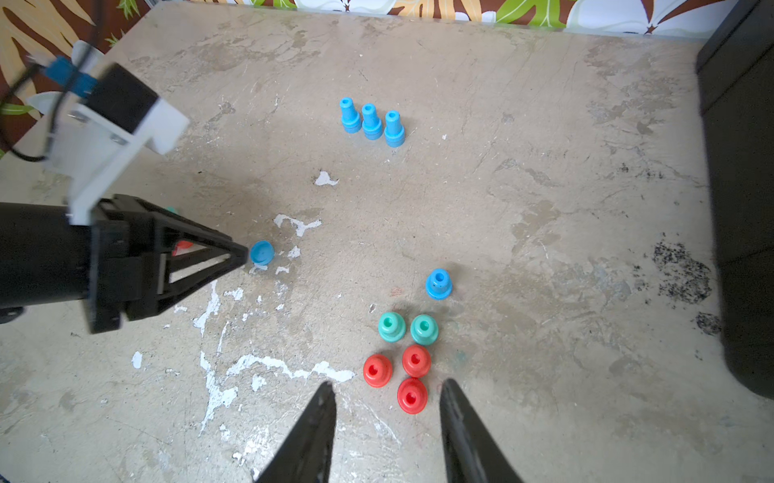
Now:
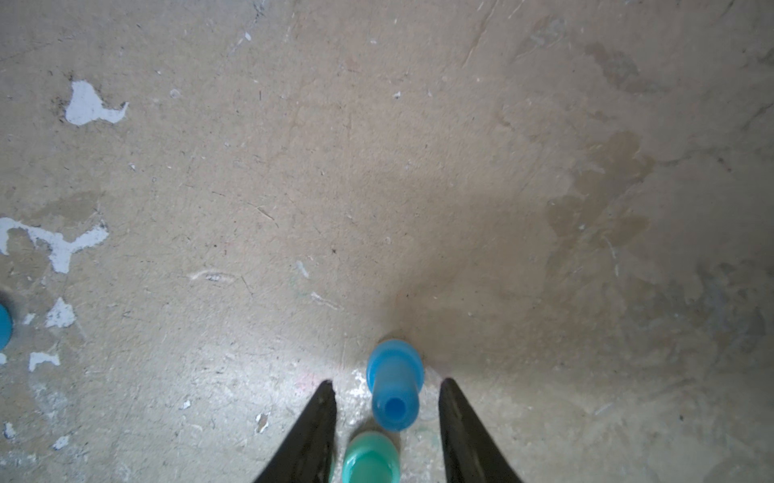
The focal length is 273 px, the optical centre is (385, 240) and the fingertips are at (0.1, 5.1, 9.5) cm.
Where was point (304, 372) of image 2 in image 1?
[395, 286]
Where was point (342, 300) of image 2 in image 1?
[415, 257]
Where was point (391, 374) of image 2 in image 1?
[436, 290]
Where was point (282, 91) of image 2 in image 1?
[399, 178]
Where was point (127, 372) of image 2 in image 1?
[316, 279]
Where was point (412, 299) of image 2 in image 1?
[447, 259]
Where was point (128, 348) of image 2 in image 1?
[319, 268]
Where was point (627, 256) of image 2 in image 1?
[551, 250]
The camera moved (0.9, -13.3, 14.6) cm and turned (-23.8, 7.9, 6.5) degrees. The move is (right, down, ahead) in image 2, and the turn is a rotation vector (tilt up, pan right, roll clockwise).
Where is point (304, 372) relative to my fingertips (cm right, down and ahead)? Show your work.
Match in image 1: (395, 286)
Lens distortion: small
With the camera's turn undone = (395, 286) rotated by (23.8, -7.9, -6.5) degrees = (355, 172)
Parallax in y = 172 − 372 = -200 px
Pixels from centre = 172 − 240 = -68 px
Depth = (focal length × move down − pixels from centre × move ahead) ÷ parallax = (273 × (-13.3) − (-68) × 14.6) ÷ (-200) = (-3630.9 − (-992.8)) ÷ (-200) = -2638.1 ÷ (-200) = 13.2 cm
Right of the camera ≈ -3.9 cm
Down from the camera ≈ 6.0 cm
From the fingertips = (right, down, depth) − fingertips = (-3.9, 6.0, 13.2) − (0.1, 5.1, 9.5) = (-4.0, 0.9, 3.7) cm
Between the fingers? no
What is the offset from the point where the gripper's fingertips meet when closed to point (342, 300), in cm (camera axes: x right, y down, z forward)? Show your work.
Match in image 1: (415, 257)
Lens distortion: small
With the camera's turn undone = (415, 257) rotated by (23.8, -7.9, -6.5) degrees = (373, 138)
Parallax in y = 138 − 300 = -162 px
Pixels from centre = 138 − 240 = -102 px
Depth = (focal length × move down − pixels from centre × move ahead) ÷ parallax = (273 × (-13.3) − (-102) × 14.6) ÷ (-162) = (-3630.9 − (-1489.2)) ÷ (-162) = -2141.7 ÷ (-162) = 13.2 cm
Right of the camera ≈ -2.1 cm
Down from the camera ≈ 2.7 cm
From the fingertips = (right, down, depth) − fingertips = (-2.1, 2.7, 13.2) − (0.1, 5.1, 9.5) = (-2.2, -2.4, 3.7) cm
Between the fingers? no
